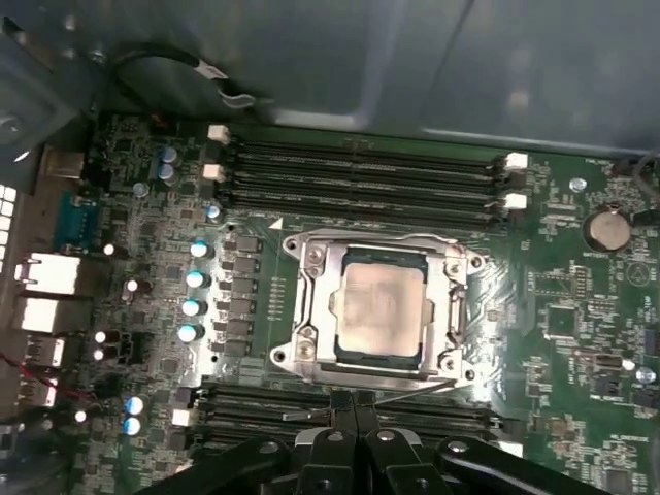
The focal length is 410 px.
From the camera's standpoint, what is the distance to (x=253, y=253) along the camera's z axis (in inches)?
8.09

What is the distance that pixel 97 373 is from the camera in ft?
0.651

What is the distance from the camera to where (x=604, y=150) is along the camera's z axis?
0.209 m

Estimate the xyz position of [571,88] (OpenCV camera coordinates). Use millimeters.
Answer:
(97, -65, 161)

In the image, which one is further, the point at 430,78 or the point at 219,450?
the point at 219,450

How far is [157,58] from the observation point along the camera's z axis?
0.167m

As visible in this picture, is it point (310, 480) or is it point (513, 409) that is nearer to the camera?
point (310, 480)

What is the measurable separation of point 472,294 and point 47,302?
19.7 cm

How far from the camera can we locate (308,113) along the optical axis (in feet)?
0.697

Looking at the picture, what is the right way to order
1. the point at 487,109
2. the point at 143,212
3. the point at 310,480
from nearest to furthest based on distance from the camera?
1. the point at 310,480
2. the point at 487,109
3. the point at 143,212

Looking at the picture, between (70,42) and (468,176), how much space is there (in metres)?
0.185

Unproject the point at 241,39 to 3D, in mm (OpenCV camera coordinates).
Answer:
(-33, -81, 156)

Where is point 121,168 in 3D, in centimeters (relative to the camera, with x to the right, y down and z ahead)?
(-10.8, -4.4, 21.4)

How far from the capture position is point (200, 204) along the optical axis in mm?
211

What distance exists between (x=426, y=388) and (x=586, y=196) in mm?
131

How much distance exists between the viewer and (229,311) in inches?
7.84

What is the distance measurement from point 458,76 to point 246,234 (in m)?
0.121

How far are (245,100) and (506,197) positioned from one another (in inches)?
5.28

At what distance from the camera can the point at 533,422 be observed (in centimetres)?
19.8

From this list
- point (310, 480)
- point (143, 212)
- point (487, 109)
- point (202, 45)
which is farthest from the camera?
point (143, 212)

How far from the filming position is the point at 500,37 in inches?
5.40

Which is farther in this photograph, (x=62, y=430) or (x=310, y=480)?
(x=62, y=430)
